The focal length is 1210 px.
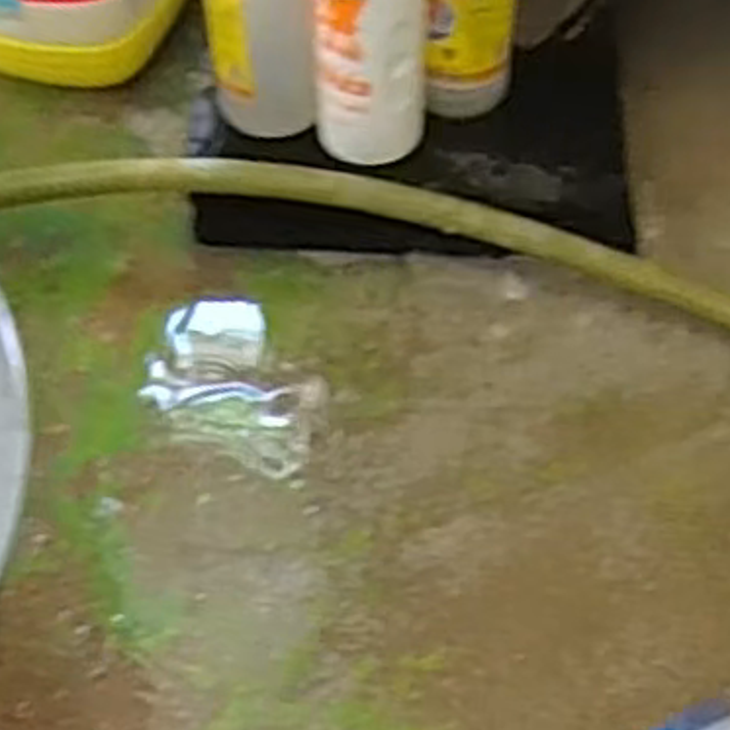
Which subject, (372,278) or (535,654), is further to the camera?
(372,278)

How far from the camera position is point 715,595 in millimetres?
583

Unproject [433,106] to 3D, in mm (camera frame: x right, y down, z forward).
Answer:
(40, -147, 700)

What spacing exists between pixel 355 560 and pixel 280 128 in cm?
25.0

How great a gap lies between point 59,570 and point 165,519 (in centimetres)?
5.6

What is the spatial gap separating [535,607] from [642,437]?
4.49 inches

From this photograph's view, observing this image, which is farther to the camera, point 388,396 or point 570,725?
point 388,396

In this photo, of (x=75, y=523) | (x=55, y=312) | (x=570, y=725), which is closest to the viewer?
(x=570, y=725)

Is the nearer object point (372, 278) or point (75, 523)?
point (75, 523)

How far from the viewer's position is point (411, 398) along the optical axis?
0.654 metres

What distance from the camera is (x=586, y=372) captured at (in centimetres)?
65.7

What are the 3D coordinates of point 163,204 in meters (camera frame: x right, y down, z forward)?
(-0.117, -0.093, 0.723)

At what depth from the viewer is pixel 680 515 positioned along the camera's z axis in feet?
1.996

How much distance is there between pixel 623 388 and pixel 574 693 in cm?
17.4

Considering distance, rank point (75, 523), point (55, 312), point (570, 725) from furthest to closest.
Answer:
point (55, 312), point (75, 523), point (570, 725)

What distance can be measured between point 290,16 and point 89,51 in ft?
0.550

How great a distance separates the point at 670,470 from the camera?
623 mm

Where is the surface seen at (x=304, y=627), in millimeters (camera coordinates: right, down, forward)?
(-29, 128, 583)

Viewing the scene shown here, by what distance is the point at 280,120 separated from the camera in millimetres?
685

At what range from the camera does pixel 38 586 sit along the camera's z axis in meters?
0.594

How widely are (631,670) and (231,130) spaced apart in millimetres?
375

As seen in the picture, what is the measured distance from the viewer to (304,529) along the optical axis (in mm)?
614

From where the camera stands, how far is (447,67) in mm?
679
